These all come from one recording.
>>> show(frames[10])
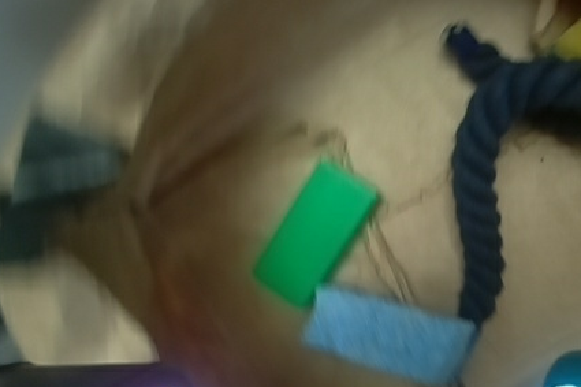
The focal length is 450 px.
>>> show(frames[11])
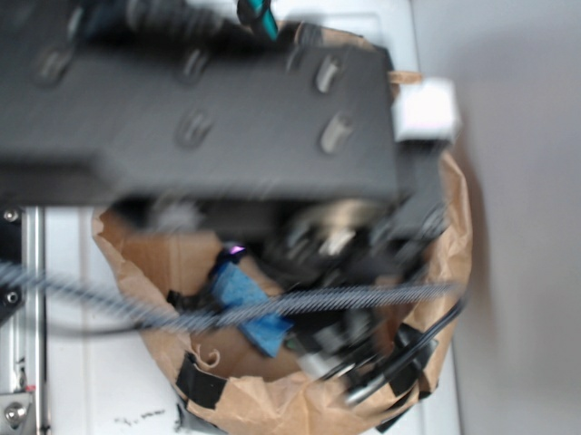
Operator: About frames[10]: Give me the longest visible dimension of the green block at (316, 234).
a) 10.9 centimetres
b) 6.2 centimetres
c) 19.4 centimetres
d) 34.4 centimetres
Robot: b)
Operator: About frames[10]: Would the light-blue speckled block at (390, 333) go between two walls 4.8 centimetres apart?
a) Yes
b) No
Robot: a)
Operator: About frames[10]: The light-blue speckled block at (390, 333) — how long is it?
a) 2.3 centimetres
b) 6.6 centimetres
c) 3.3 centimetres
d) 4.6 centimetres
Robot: b)
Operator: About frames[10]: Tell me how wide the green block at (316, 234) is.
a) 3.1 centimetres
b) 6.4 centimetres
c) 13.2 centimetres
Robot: a)
